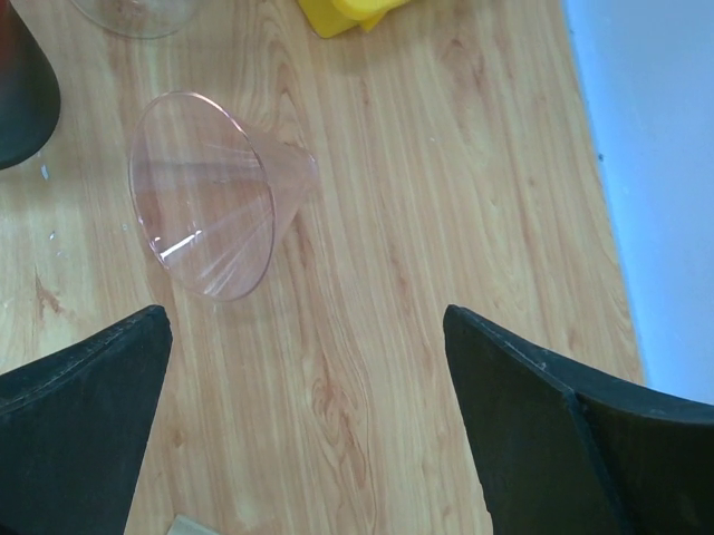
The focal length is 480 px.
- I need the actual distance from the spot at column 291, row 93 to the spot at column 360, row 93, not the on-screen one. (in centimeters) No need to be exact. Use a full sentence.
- The segment joining the spot at column 291, row 93 and the spot at column 360, row 93 has a length of 6 cm.
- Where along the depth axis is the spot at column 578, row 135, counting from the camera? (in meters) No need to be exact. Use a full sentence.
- Seen from the camera, the spot at column 578, row 135 lies at a depth of 0.50 m.
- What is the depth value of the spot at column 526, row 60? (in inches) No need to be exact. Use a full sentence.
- Relative to the camera, the spot at column 526, row 60 sits at a depth of 19 in.
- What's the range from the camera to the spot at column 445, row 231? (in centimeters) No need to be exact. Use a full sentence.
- From the viewpoint of this photo, the spot at column 445, row 231 is 40 cm away.
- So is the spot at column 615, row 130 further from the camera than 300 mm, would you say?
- yep
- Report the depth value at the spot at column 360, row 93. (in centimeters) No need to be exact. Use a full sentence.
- Along the camera's viewing axis, the spot at column 360, row 93 is 38 cm out.
